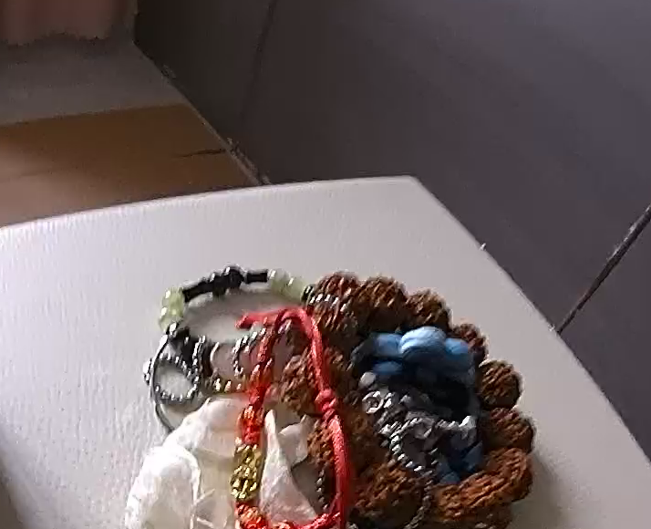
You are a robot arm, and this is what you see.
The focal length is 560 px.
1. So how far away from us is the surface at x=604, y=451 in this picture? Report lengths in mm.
Roughly 207 mm.
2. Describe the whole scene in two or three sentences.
A pile of bracelets and beads sits on a pale surface with a rounded corner, including a red cord with gold-coloured pieces, large rough brown beads, and a band with black and pale green beads. A crumpled white material lies at the front left of the pile, and something blue sits among the brown beads. Behind the surface are a dark grey area with thin lines and a brown patch at the left.
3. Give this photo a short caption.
Beaded bracelets piled on a white surface
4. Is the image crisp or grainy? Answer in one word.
Grainy
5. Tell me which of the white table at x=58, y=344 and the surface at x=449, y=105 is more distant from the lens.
That's the surface at x=449, y=105.
